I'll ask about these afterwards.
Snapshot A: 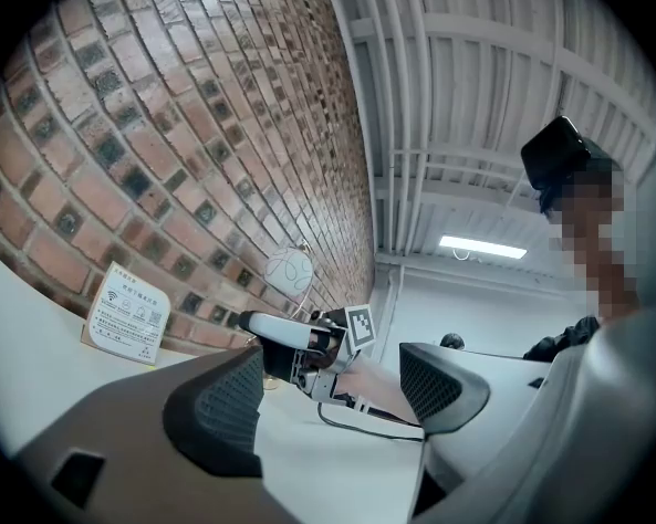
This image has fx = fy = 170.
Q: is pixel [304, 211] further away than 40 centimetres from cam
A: Yes.
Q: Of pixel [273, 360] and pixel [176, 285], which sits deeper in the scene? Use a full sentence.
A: Comparing pixel [176, 285] and pixel [273, 360], the more distant object is pixel [176, 285].
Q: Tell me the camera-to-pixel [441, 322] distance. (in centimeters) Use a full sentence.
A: The distance from the camera to pixel [441, 322] is 247 centimetres.
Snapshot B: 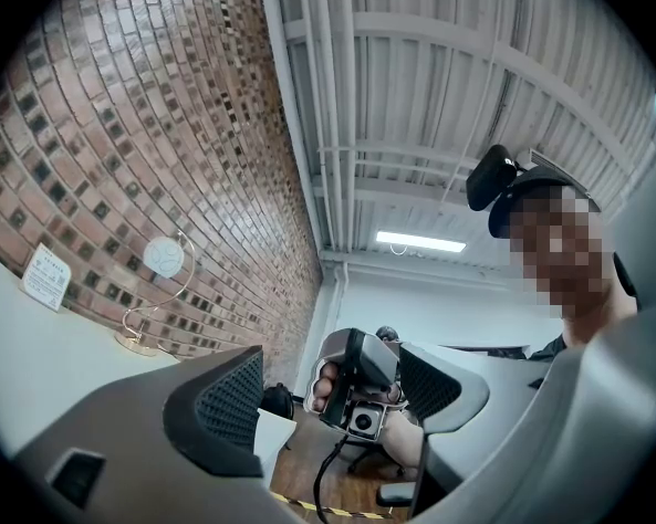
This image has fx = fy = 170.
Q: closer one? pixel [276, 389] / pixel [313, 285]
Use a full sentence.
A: Between pixel [276, 389] and pixel [313, 285], the one more in the foreground is pixel [276, 389].
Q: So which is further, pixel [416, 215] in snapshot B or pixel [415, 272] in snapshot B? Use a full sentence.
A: Of the pair pixel [416, 215] in snapshot B and pixel [415, 272] in snapshot B, the one farther out is pixel [415, 272] in snapshot B.
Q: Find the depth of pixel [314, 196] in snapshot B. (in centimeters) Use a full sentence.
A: Pixel [314, 196] in snapshot B has a depth from the camera of 212 centimetres.
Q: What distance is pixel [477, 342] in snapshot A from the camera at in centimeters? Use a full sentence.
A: The camera sees pixel [477, 342] in snapshot A at a depth of 210 centimetres.
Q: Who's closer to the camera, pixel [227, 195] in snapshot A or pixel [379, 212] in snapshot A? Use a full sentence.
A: In the depth comparison of pixel [227, 195] in snapshot A and pixel [379, 212] in snapshot A, the closer one is pixel [227, 195] in snapshot A.
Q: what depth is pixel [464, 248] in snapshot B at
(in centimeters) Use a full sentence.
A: From where the picture was taken, pixel [464, 248] in snapshot B is about 185 centimetres away.
